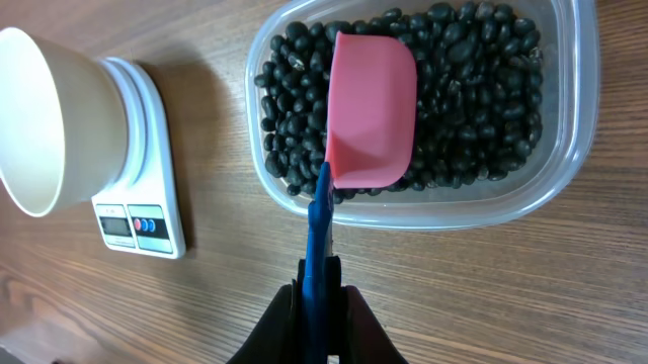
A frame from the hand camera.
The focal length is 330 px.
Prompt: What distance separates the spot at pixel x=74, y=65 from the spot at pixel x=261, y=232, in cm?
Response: ~21.4 centimeters

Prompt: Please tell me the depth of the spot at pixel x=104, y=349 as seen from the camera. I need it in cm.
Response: ~50.2 centimeters

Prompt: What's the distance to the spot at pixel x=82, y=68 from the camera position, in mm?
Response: ~283 millimeters

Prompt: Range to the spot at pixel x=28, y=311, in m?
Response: ~0.656 meters

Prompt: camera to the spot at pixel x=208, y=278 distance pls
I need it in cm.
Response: ~34.9 centimeters

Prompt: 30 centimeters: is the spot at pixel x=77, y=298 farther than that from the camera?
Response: Yes

